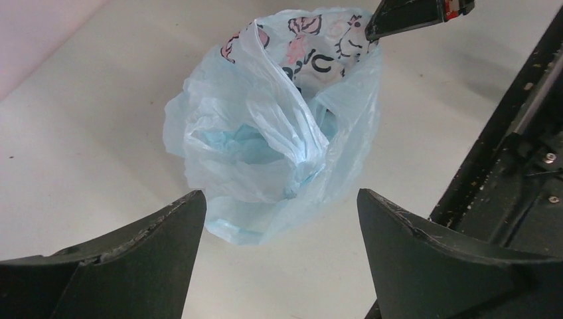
(1) closer one? the spot at pixel column 382, row 32 / the spot at pixel column 184, row 265
Solution: The spot at pixel column 184, row 265
(2) What's the depth to the spot at pixel column 164, row 44? Give it in cm.
Solution: ~51.9 centimetres
(3) From where this photo was taken, how far away is the spot at pixel column 528, row 201? Give it in cm.
Solution: ~36.6 centimetres
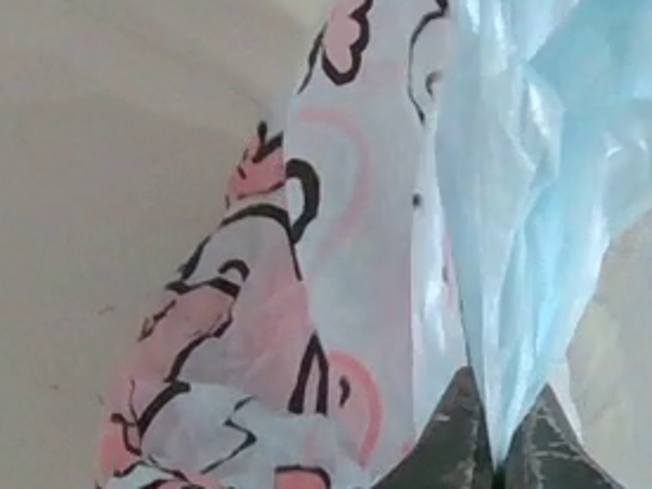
(4) closer one? the spot at pixel column 570, row 107 / the spot at pixel column 15, row 374
Solution: The spot at pixel column 570, row 107
(5) What's the depth to the spot at pixel column 244, row 15? Give it in cm.
Solution: ~49.9 centimetres
(6) From where this photo was taken, how far away is the spot at pixel column 95, row 388? Give it in cm.
Solution: ~41.1 centimetres
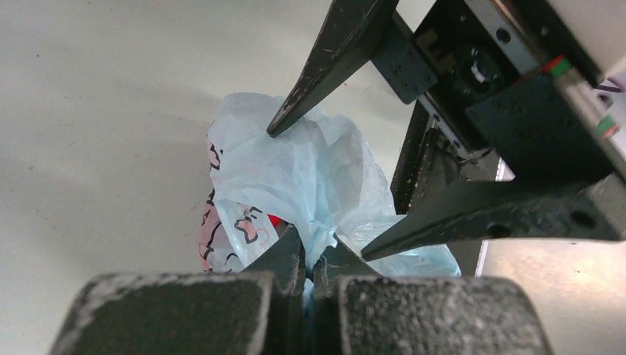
(7) closer one? the spot at pixel column 379, row 118 / the spot at pixel column 279, row 248
Solution: The spot at pixel column 279, row 248
(8) What's the depth to the spot at pixel column 204, row 81? Give it in cm.
Solution: ~46.6 centimetres
(9) From where this photo was taken, how far away is the spot at pixel column 298, row 265? Give it in cm.
Solution: ~8.4 centimetres
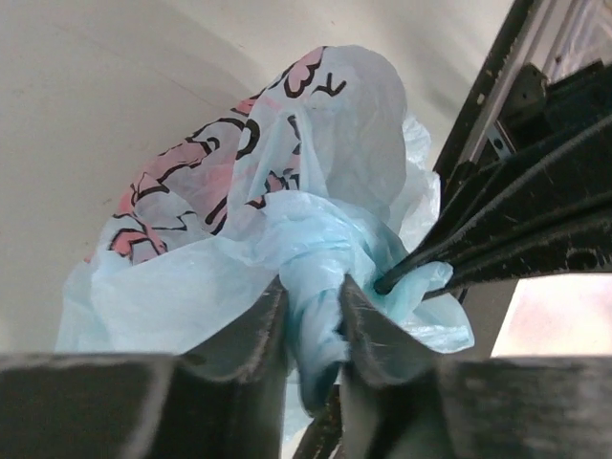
(10) closer one? the spot at pixel column 24, row 346 / the spot at pixel column 319, row 229
Solution: The spot at pixel column 319, row 229
(11) What's the depth to the spot at pixel column 611, row 239? Give it in cm.
Solution: ~12.9 centimetres
(12) From where this photo was taken, how far away is the spot at pixel column 300, row 273? Give it in cm.
Solution: ~13.0 centimetres
